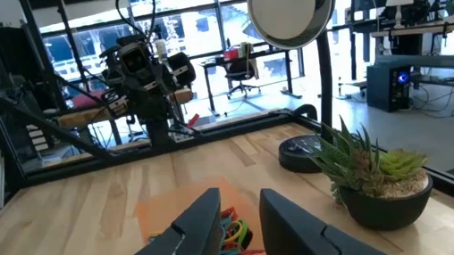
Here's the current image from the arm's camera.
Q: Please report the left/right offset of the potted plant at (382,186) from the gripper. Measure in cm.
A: 17.5 cm to the right, more or less.
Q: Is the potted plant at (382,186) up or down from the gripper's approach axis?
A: It's down.
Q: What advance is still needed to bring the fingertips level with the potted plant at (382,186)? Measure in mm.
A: I'd say 201 mm.
